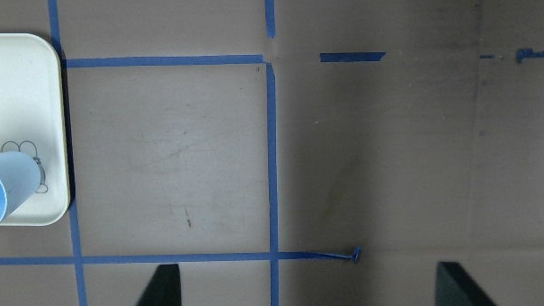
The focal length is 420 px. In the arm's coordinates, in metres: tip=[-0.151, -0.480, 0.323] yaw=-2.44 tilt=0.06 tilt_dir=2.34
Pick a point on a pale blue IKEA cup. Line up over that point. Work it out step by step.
Pale blue IKEA cup: at (13, 172)
Where the gripper would land: (288, 121)
Offset right in the picture: about -0.288 m
Offset up in the picture: about -0.039 m
Picture right, in the arm's axes = (cos(yaw), sin(yaw)) = (cos(-2.44), sin(-2.44)) = (-0.764, -0.645)
Picture up, in the arm's axes = (-sin(yaw), cos(yaw)) = (0.645, -0.764)
Move = offset right * picture right + offset up * picture up = -0.288 * (-0.764, -0.645) + (-0.039) * (0.645, -0.764) = (0.195, 0.216) m
New position = tip + move = (-0.151, -0.480) + (0.195, 0.216) = (0.044, -0.264) m
Length of the move = sqrt(0.195^2 + 0.216^2) = 0.291 m
Lined up to begin with (within 0.02 m)? 0.291 >= 0.02, so no
